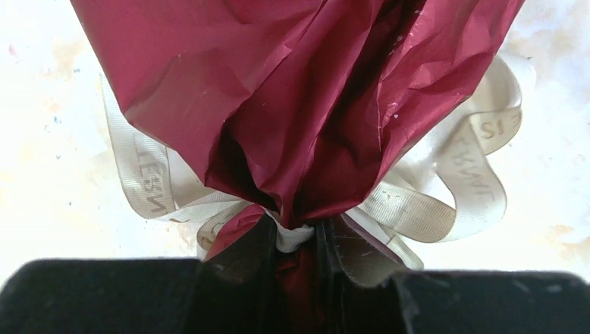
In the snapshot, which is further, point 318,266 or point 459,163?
point 459,163

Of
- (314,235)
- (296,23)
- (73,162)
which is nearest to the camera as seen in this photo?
(296,23)

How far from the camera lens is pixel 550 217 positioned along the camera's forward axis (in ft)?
0.629

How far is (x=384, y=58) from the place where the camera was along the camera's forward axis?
8.9 centimetres

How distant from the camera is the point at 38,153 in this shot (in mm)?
175

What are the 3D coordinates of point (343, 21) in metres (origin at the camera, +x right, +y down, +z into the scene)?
(0.013, -0.040, 0.089)

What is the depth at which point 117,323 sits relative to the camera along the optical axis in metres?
0.031

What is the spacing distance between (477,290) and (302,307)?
2.69 inches

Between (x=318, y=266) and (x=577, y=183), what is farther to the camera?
(x=577, y=183)

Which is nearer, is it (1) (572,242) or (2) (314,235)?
(2) (314,235)

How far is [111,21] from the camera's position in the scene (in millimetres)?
115

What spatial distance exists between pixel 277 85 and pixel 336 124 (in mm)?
21

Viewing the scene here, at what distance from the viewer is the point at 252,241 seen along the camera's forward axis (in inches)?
3.73

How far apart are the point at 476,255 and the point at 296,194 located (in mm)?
149

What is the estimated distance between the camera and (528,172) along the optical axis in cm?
18.6

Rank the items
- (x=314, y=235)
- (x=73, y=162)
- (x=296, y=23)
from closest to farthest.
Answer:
(x=296, y=23), (x=314, y=235), (x=73, y=162)

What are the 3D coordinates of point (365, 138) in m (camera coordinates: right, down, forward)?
(0.021, -0.008, 0.096)

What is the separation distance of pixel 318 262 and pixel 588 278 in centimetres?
6.9

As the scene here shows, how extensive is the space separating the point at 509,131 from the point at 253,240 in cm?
16.2

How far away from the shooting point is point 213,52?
9.5 cm

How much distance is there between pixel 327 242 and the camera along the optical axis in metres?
0.095

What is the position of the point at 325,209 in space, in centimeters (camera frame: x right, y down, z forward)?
(1.0, 1.3, 10.3)

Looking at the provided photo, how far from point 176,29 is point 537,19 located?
186 millimetres
